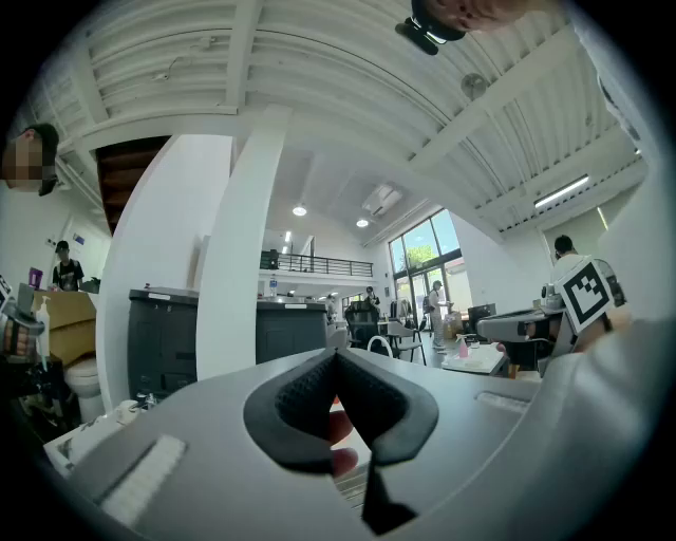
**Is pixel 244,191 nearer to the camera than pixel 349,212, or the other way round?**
Pixel 244,191.

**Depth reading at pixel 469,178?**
1.69 metres.

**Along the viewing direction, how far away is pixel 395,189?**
5.06 metres.

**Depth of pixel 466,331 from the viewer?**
3.54 metres.

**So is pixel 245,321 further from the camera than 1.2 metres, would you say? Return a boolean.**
False

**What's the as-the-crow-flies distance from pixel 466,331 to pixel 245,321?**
5.15 metres.

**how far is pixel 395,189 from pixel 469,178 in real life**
3.70 metres.

